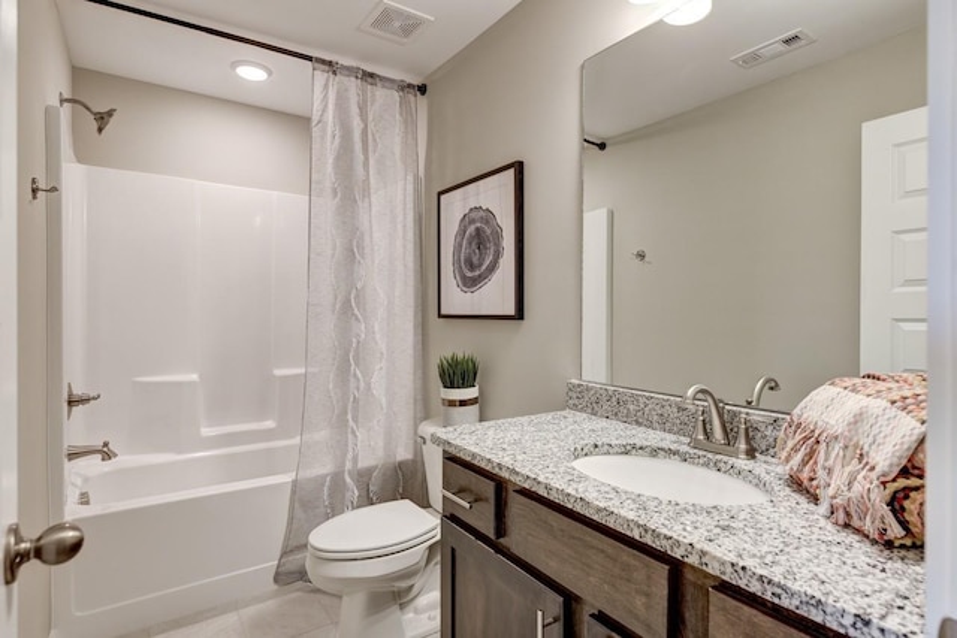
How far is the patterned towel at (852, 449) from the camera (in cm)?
74.7
